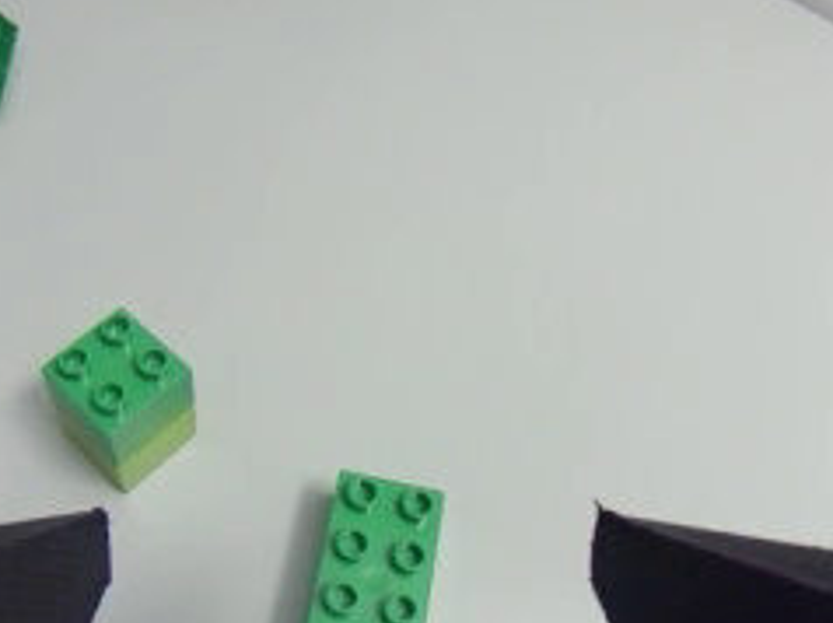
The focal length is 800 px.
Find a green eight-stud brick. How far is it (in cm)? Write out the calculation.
Location: (365, 582)
Opposite edges: (314, 579), (427, 601)
Apparent size = √((427 − 314)² + (601 − 579)²) = 115 px
Real size ≈ 3.1 cm
Distance from the camera = focal length × real size / apparent size = 800 × 3.1 / 115 = 21.6 cm
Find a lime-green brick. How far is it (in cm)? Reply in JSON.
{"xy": [124, 397], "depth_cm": 20.7}
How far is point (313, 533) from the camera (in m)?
0.235
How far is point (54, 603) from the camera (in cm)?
9.3
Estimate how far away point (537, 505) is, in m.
0.250
